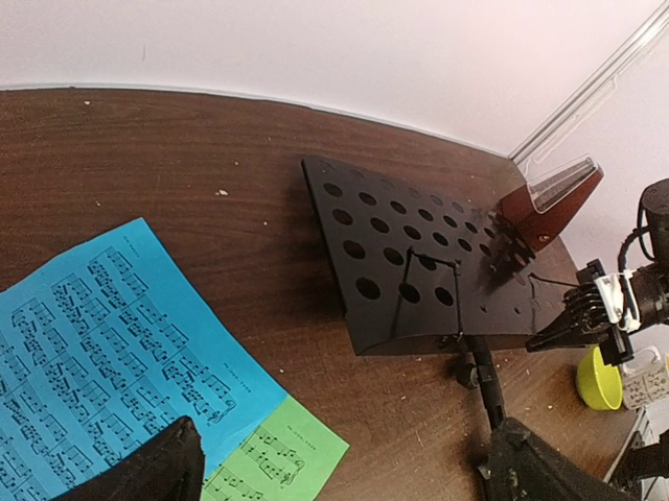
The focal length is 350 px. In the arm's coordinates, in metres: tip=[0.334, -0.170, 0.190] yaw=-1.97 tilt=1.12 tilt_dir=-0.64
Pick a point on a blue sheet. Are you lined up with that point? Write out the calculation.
Blue sheet: pixel (115, 350)
Going straight down, the gripper lands at: (237, 461)
Gap right in the picture ≈ -0.105 m
Gap up in the picture ≈ 0.063 m
Picture right, in the arm's axes = (cos(yaw), sin(yaw)) = (cos(-1.97), sin(-1.97)) = (-0.389, -0.921)
Picture up, in the arm's axes = (-sin(yaw), cos(yaw)) = (0.921, -0.389)
Move = gap right × picture right + gap up × picture up = -0.105 × (-0.389, -0.921) + 0.063 × (0.921, -0.389) = (0.099, 0.072) m
Goal = tip + move = (0.334, -0.170) + (0.099, 0.072) = (0.433, -0.098) m
Length of the move = √(0.099² + 0.072²) = 0.122 m
Lined up (within 0.02 m)? 0.122 ≥ 0.02, so no
